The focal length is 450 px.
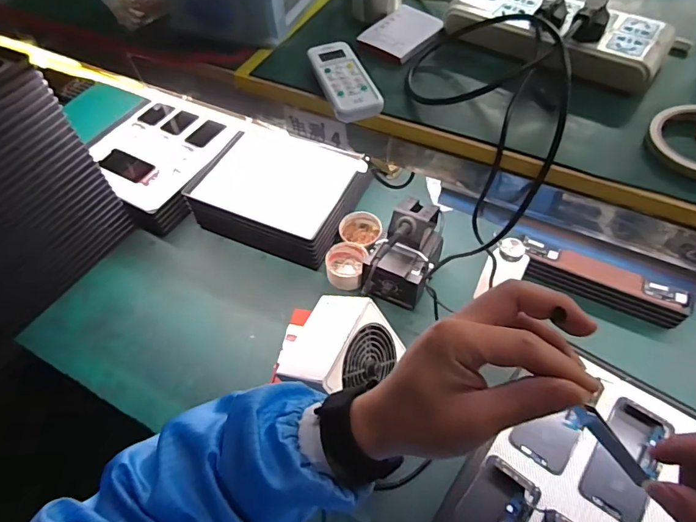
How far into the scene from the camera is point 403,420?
25.4 cm

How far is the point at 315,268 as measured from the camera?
0.924 m

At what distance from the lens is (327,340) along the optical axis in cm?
58.4

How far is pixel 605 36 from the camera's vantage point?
473mm

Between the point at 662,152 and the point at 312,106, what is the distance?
0.353m

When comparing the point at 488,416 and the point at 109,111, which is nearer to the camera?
the point at 488,416

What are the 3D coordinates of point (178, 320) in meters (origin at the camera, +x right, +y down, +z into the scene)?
(-0.334, 0.117, 0.881)

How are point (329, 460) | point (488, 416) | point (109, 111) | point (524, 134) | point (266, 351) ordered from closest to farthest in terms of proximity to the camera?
point (488, 416), point (329, 460), point (524, 134), point (266, 351), point (109, 111)

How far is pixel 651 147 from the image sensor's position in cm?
41.8

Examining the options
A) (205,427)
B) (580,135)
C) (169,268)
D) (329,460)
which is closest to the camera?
(329,460)

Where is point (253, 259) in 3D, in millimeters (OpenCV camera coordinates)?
(-202, -2, 952)

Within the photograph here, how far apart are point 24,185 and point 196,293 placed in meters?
0.347

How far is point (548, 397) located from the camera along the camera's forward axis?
233 mm

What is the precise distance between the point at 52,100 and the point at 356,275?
60.2 cm

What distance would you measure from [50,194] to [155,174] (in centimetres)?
24.8

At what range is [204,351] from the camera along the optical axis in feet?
2.752

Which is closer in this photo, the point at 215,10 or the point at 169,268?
the point at 215,10

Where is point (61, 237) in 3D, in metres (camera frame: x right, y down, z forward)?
(-0.551, -0.045, 0.860)

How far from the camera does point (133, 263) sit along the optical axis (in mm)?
947

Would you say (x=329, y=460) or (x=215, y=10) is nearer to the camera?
(x=329, y=460)

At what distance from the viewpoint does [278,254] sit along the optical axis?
922mm

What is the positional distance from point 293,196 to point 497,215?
0.550m

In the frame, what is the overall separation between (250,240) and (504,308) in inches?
29.34
